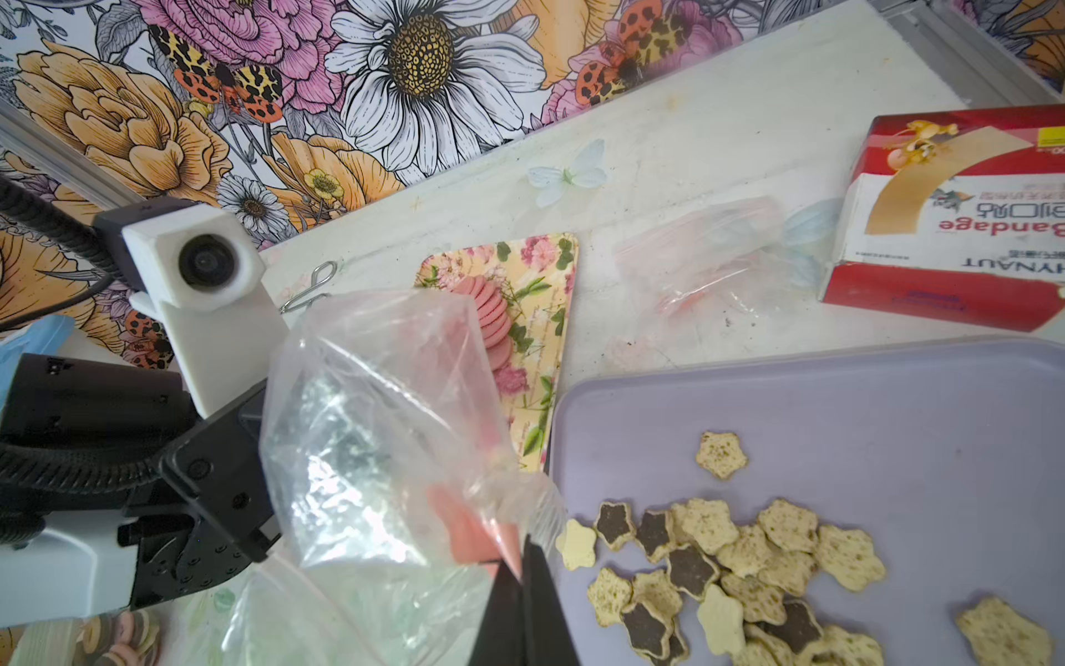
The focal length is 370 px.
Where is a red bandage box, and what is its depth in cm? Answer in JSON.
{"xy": [952, 220], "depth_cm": 22.9}
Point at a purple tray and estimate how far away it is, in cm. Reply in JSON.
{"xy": [911, 440], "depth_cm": 21.9}
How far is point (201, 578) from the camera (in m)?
0.17
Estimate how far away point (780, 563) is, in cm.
21.1
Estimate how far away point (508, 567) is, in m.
0.08
